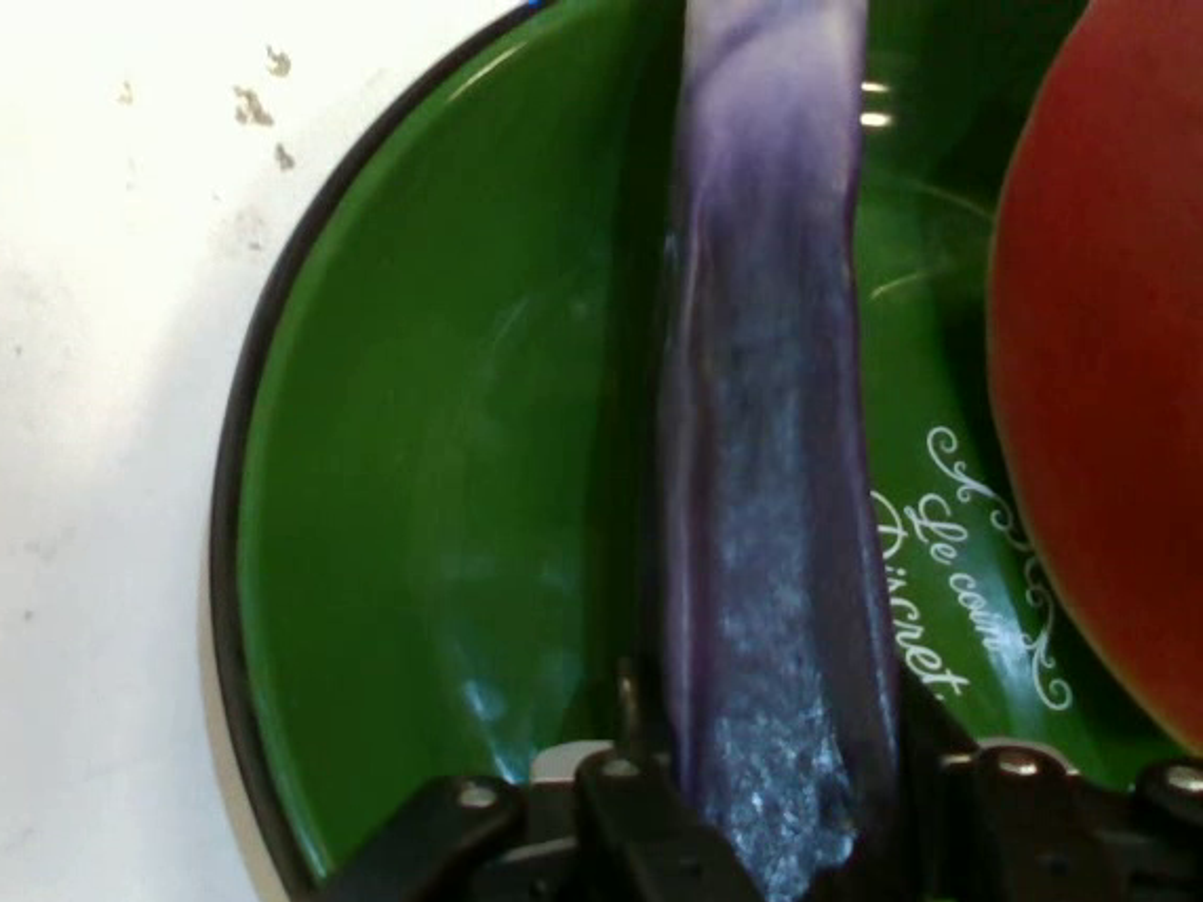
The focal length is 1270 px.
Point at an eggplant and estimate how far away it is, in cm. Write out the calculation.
Location: (774, 626)
Opposite edges: (660, 468), (864, 456)
Apparent span = sqrt((864 - 660)**2 + (468 - 456)**2) = 204 px
Real span ~ 2.7 cm
Distance = focal length * real span / apparent span = 1270 * 2.7 / 204 = 16.8 cm
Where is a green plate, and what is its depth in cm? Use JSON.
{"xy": [437, 443], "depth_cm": 21.9}
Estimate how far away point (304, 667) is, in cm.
18.7
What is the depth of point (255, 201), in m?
0.237
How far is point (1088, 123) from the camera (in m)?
0.203
